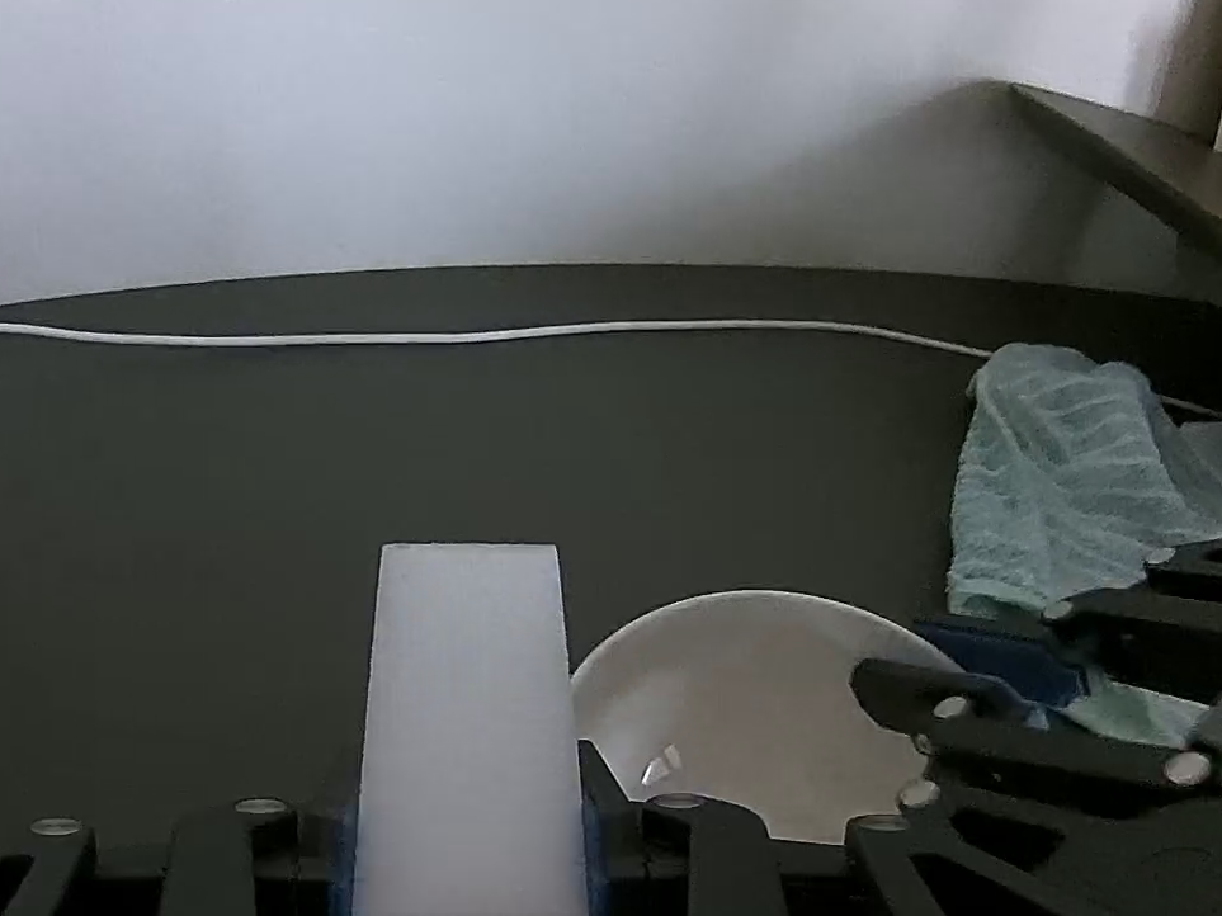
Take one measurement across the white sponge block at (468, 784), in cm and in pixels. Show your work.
Real span ~ 2.9 cm
Opposite edges: (358, 784), (580, 784)
Span in pixels = 580 - 358 = 222 px
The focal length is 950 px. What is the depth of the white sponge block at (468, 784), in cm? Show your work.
Distance = focal length * real span / span in pixels = 950 * 2.9 / 222 = 12.4 cm
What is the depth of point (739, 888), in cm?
8.5
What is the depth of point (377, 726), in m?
0.125
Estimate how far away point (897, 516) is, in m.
0.330
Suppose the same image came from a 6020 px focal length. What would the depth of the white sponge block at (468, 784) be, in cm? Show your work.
Distance = focal length * real span / span in pixels = 6020 * 2.9 / 222 = 78.6 cm
